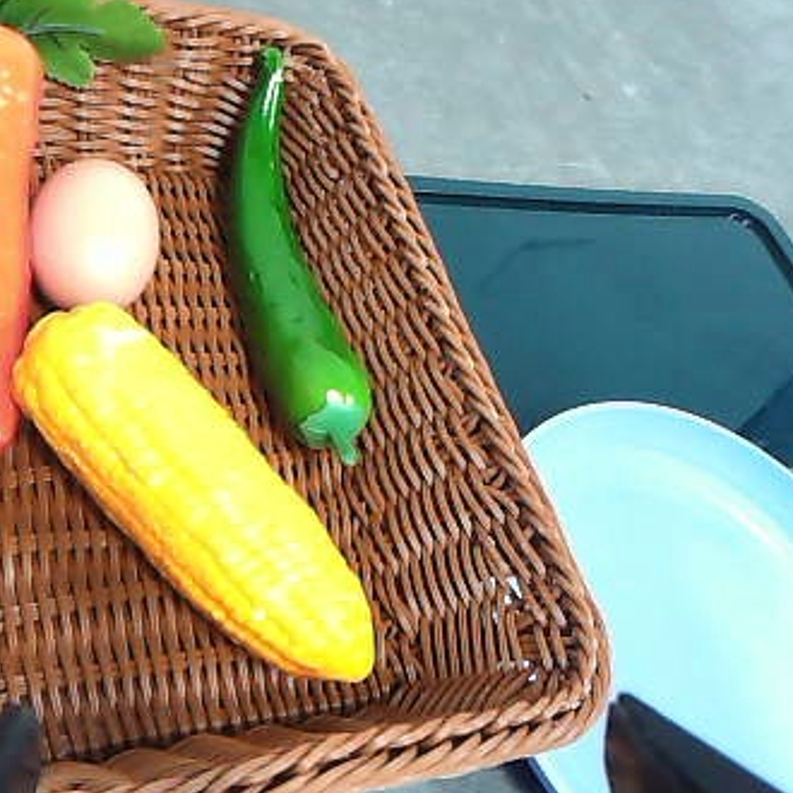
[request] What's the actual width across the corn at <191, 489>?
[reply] 0.044 m
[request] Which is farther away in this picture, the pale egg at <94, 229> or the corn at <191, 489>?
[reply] the pale egg
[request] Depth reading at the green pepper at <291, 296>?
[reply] 0.386 m
